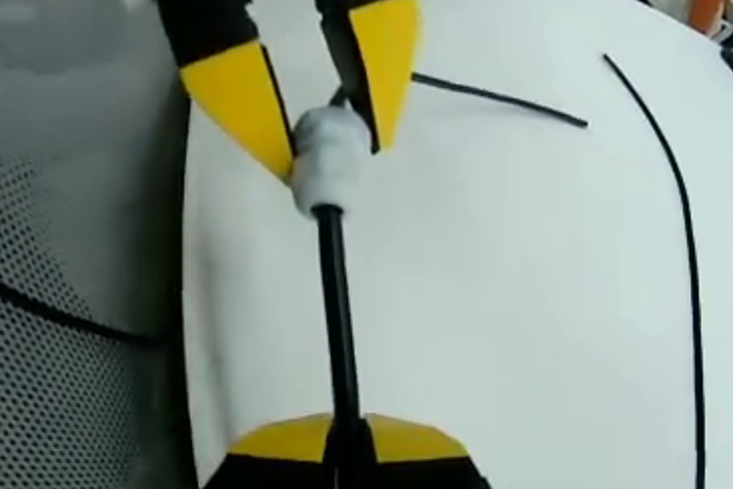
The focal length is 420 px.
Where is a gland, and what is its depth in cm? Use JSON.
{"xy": [331, 161], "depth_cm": 11.0}
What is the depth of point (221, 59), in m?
0.10
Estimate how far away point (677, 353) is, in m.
0.23
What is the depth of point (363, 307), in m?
0.20
